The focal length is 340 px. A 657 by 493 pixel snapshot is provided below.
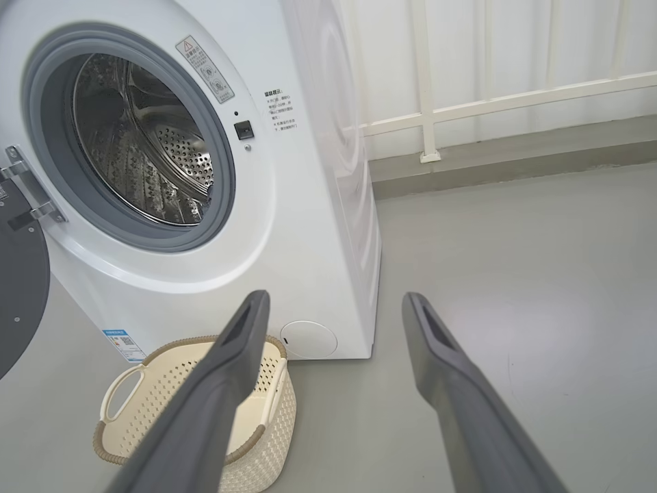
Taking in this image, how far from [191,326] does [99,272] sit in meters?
0.188

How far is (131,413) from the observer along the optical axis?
0.528 metres

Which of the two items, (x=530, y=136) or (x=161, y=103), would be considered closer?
(x=161, y=103)

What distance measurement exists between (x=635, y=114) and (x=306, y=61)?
4.249ft

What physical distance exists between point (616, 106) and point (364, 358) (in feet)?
3.990

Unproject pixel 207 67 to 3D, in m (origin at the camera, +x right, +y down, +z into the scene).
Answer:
(-0.142, -0.209, 0.387)

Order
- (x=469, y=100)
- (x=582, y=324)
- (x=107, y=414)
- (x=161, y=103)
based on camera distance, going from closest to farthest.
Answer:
(x=107, y=414) → (x=582, y=324) → (x=161, y=103) → (x=469, y=100)

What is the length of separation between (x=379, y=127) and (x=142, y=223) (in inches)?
32.49

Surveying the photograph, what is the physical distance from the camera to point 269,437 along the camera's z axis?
1.408 feet

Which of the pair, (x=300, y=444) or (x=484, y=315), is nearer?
(x=300, y=444)

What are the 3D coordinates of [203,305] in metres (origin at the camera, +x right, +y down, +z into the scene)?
(-0.222, 0.105, 0.596)

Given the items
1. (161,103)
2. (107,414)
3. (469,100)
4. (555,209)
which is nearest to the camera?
(107,414)

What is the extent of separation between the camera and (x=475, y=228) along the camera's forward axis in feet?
3.025

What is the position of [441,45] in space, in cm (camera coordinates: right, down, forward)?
(34.6, -61.7, 102.4)

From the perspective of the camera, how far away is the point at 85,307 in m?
0.661

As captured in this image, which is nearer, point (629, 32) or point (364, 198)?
point (364, 198)

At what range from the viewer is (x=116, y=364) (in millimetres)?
793

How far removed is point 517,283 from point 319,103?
55.7 centimetres

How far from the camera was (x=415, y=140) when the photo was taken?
120.4 centimetres

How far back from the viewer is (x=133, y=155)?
70.5 cm

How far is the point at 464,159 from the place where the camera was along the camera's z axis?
1.154 m

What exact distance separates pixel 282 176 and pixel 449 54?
90.0 cm

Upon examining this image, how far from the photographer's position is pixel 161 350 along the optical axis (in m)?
0.589
